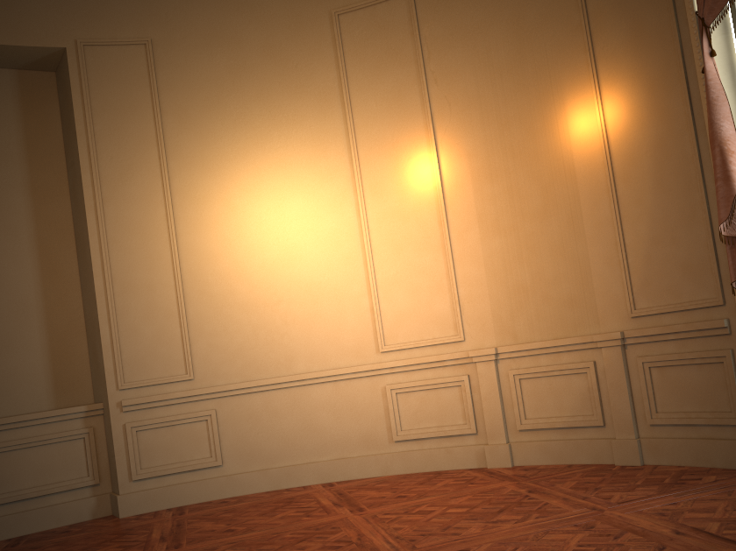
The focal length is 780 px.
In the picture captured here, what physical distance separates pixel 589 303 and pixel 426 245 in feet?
4.55

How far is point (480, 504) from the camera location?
457cm

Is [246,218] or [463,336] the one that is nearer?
[463,336]

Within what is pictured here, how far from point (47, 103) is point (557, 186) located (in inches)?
170

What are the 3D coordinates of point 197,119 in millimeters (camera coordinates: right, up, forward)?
(-1395, 1281, 6507)

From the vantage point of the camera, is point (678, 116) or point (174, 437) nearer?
point (678, 116)

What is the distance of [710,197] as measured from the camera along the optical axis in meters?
4.52

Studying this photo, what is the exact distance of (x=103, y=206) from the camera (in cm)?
629

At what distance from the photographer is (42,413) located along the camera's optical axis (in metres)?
6.05

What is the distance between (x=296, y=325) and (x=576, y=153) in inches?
101

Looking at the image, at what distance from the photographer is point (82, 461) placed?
6176 mm

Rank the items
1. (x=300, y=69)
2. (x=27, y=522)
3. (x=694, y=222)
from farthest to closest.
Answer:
1. (x=300, y=69)
2. (x=27, y=522)
3. (x=694, y=222)

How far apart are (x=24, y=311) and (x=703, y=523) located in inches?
208

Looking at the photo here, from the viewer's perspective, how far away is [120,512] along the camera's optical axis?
598 cm

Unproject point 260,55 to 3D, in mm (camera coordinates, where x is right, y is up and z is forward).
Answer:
(-889, 1821, 6545)

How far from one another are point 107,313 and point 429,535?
3375 millimetres

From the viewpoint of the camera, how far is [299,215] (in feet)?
21.0

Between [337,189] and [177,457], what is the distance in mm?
2483

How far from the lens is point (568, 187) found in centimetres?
538

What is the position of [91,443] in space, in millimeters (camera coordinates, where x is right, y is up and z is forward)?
(-2173, -1328, 6205)

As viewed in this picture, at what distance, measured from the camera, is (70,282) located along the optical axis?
260 inches

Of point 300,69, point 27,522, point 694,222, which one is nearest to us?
point 694,222

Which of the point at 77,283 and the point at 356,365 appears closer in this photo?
the point at 356,365
